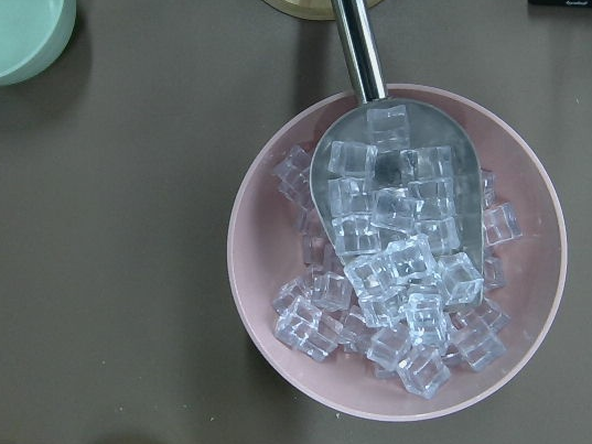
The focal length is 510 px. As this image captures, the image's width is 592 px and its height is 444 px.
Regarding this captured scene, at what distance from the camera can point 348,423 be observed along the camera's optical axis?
1.285 ft

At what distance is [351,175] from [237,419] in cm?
21.6

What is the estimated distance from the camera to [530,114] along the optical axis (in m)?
0.389

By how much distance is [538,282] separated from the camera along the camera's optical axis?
0.311m

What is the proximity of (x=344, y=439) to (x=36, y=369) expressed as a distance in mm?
250

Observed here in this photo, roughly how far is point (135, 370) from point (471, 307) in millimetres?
261

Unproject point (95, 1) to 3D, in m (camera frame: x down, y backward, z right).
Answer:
(-0.180, -0.421, -0.163)

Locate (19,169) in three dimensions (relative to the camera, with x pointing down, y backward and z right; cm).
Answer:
(-4.3, -42.0, -22.4)

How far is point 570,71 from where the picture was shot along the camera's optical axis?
0.388 meters

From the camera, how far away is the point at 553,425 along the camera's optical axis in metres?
0.379

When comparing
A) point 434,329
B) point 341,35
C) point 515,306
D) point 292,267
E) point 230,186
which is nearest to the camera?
point 341,35

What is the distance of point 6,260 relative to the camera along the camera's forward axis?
418 millimetres

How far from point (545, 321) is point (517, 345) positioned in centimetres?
2.3

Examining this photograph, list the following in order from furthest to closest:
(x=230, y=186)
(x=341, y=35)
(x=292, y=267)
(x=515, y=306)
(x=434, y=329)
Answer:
1. (x=230, y=186)
2. (x=292, y=267)
3. (x=515, y=306)
4. (x=434, y=329)
5. (x=341, y=35)

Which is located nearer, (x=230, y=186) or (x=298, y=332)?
(x=298, y=332)

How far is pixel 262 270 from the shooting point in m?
0.345

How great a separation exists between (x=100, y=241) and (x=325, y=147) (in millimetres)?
214

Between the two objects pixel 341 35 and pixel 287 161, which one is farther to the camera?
pixel 287 161

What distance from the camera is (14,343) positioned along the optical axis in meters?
0.414

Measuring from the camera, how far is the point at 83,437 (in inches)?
16.01

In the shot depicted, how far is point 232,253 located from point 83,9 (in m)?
0.263

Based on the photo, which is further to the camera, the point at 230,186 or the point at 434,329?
the point at 230,186

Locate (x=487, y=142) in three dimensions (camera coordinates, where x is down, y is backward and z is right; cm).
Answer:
(-5.0, -31.6, 12.0)
